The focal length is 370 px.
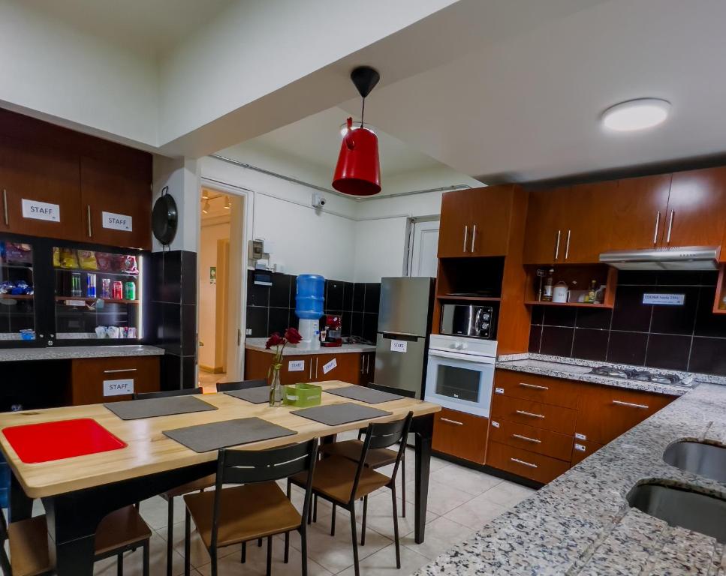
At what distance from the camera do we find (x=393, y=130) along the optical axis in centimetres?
236

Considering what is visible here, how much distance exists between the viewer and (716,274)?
101 inches

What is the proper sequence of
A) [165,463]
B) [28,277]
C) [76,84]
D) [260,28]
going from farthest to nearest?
[28,277], [76,84], [260,28], [165,463]

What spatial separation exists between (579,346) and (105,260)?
3.91m

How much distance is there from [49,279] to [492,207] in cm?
334

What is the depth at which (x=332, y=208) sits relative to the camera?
4.51 meters

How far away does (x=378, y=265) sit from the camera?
453 cm

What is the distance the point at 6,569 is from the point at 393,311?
296cm

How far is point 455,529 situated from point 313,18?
8.97 feet

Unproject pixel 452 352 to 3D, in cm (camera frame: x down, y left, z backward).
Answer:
(55, -76, -315)

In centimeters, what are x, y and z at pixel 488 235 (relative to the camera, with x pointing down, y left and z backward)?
(-43, -102, -304)

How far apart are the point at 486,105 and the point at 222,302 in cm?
466

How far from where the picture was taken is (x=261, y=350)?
11.3 ft

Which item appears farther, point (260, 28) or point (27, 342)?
point (27, 342)

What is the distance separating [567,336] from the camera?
10.3 ft

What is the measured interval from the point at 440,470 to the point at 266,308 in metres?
2.22

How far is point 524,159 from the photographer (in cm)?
267

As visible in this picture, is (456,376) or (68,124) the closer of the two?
(68,124)

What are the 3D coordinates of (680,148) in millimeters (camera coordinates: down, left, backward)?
(-876, -1988, -2332)

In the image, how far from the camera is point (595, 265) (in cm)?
296

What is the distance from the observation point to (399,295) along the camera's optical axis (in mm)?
3615

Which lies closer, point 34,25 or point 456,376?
point 34,25

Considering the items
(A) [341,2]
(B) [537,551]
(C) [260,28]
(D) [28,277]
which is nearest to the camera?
(B) [537,551]
